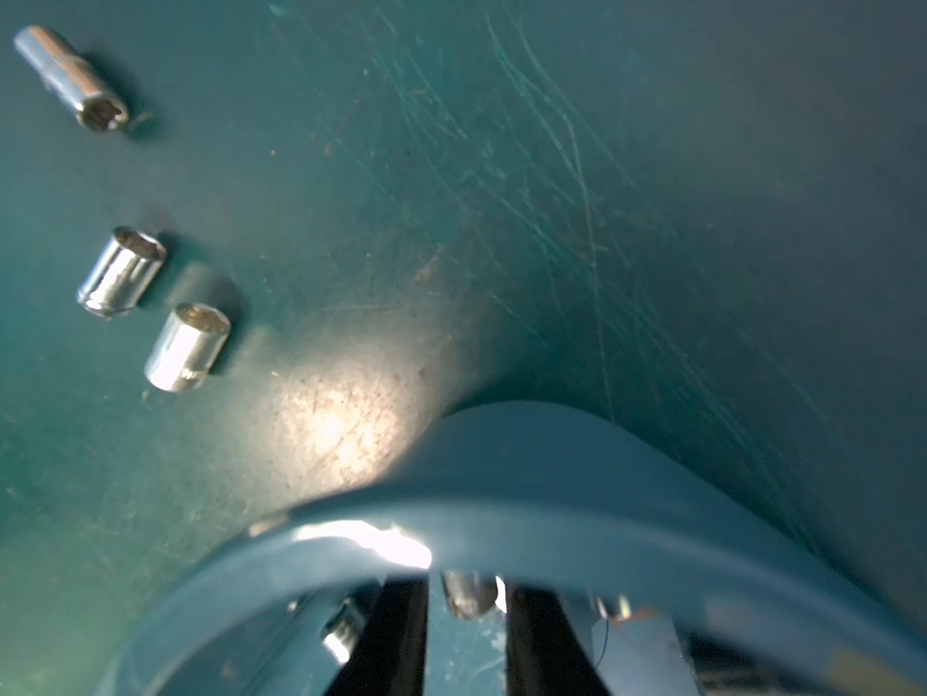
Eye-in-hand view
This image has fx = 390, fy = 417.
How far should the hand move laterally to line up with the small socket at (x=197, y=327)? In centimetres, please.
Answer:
That's 6.5 cm left.
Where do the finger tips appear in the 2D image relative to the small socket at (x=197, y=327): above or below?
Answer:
In the 2D image, the finger tips are below the small socket at (x=197, y=327).
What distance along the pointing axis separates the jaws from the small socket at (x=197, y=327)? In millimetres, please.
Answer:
About 25 mm.
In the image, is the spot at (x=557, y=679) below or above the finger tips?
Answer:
In the image, the spot at (x=557, y=679) is below the finger tips.
